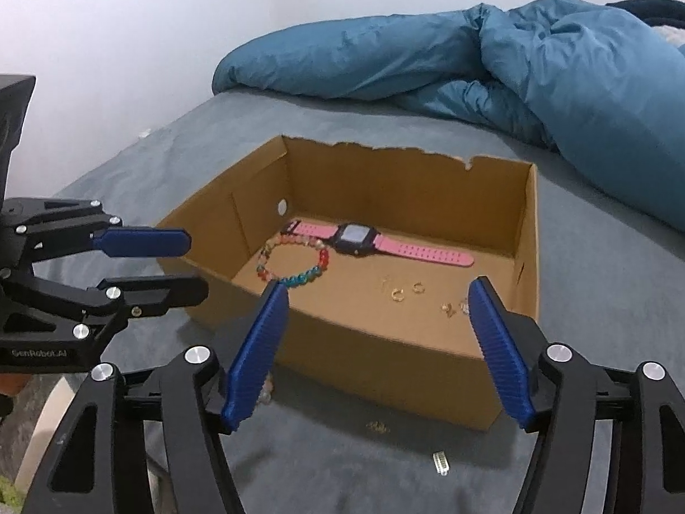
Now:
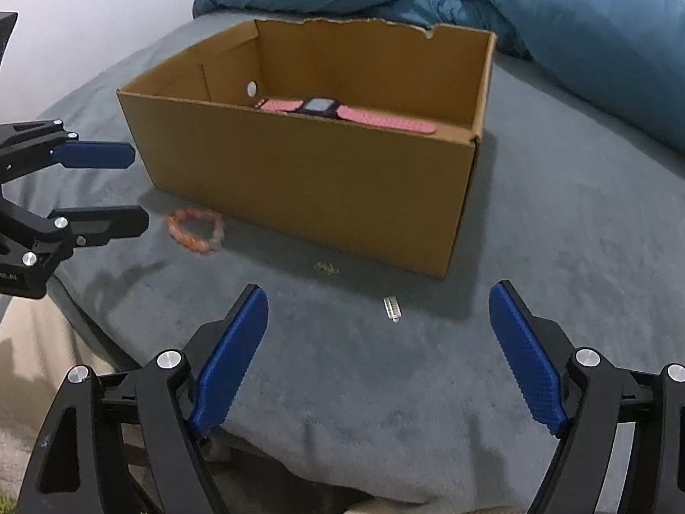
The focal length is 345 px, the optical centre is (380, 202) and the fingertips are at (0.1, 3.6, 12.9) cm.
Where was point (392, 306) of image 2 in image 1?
[440, 461]
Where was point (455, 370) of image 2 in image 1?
[495, 513]
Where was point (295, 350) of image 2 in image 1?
[353, 503]
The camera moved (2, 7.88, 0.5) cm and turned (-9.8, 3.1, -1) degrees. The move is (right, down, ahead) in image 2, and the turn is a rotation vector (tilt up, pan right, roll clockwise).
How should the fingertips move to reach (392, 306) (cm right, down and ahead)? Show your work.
Match in image 1: (440, 461)
Lens distortion: too large to triangulate
Estimated depth ~ 20.9 cm
Right of the camera ~ 0.7 cm
Down from the camera ~ 6.5 cm
From the fingertips = (right, down, depth) - fingertips = (0.7, 6.5, 20.9) - (0.1, 3.6, 12.9) = (0.6, 2.9, 8.0) cm
Between the fingers? no
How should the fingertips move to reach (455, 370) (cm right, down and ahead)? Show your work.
Match in image 1: (495, 513)
Lens distortion: too large to triangulate
Estimated depth ~ 17.6 cm
Right of the camera ~ 4.2 cm
Down from the camera ~ 9.6 cm
From the fingertips = (right, down, depth) - fingertips = (4.2, 9.6, 17.6) - (0.1, 3.6, 12.9) = (4.1, 6.0, 4.7) cm
Between the fingers? no
